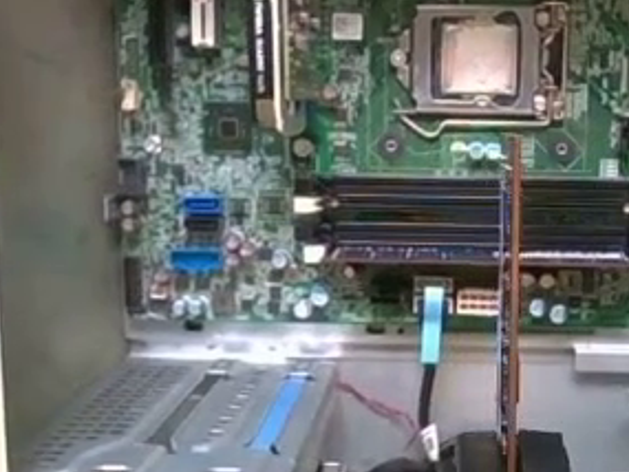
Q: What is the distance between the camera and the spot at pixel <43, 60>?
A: 335 millimetres.
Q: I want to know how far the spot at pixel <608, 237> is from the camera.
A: Roughly 365 millimetres from the viewpoint.
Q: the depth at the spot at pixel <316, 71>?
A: I'd estimate 359 millimetres.
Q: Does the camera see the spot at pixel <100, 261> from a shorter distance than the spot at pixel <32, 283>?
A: Nope
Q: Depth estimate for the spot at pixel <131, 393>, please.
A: The depth is 366 millimetres.
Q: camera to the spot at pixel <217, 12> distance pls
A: The depth is 377 millimetres.
